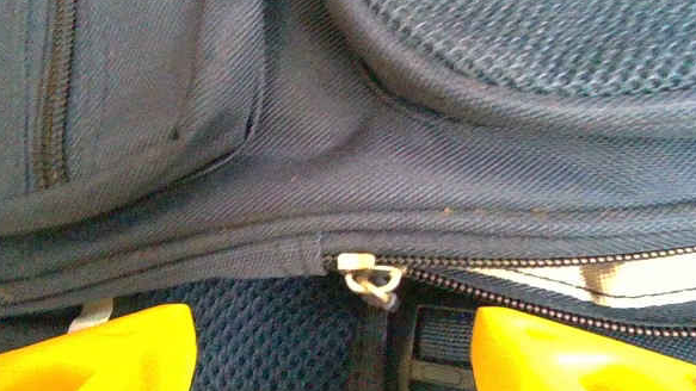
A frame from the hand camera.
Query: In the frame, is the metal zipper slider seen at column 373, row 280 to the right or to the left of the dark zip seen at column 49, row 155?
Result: Right
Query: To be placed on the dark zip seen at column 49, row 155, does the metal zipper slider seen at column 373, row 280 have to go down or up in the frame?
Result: Up
